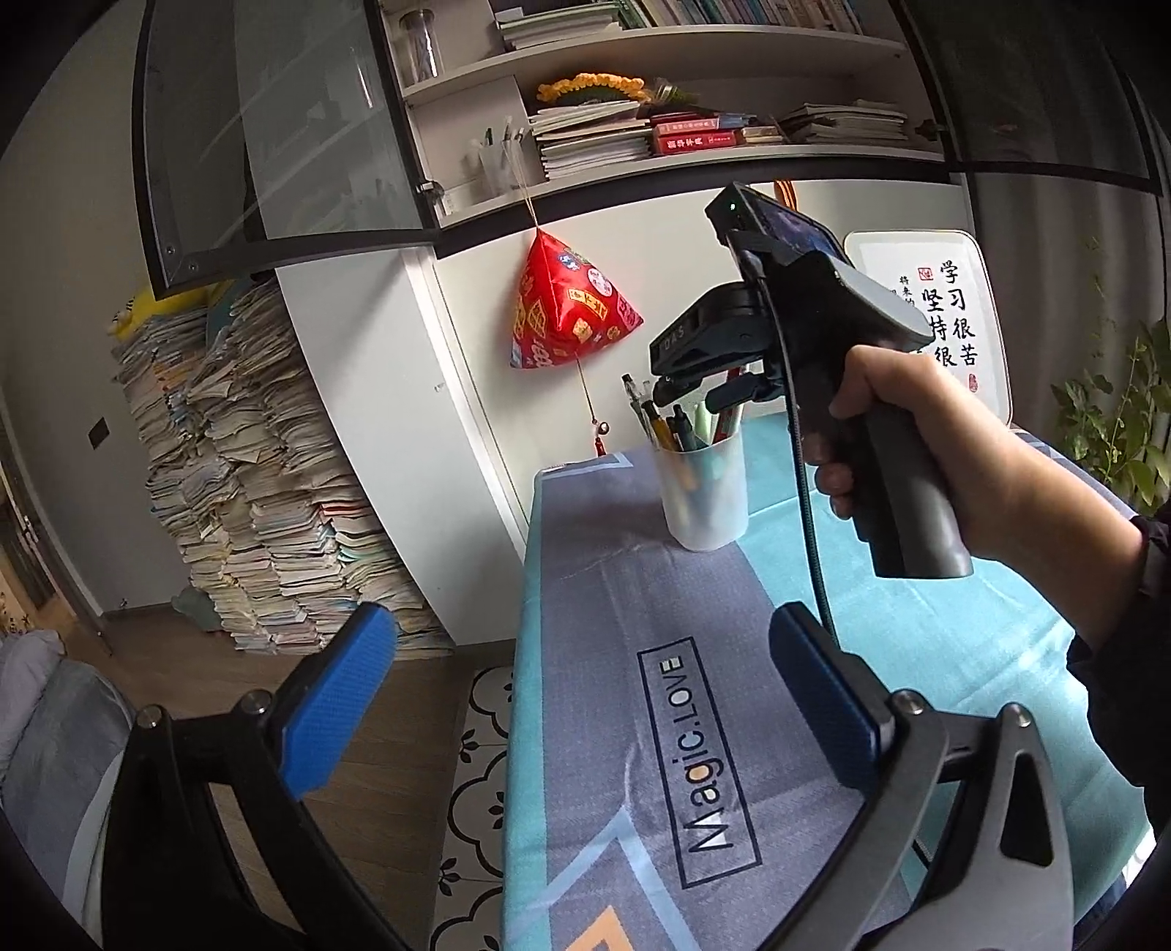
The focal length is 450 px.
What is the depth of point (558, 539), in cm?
42.1
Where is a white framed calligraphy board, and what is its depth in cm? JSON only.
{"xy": [937, 272], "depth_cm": 35.1}
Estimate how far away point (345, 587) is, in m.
0.960
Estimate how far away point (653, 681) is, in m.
0.259
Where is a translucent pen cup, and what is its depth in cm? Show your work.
Position in the image: (705, 483)
Endpoints: (662, 502), (746, 486)
Size in the image = sqrt((746 - 662)**2 + (502 - 486)**2) = 86 px
Real size ~ 6.8 cm
Distance from the camera = focal length * real size / size in the image = 450 * 6.8 / 86 = 35.6 cm
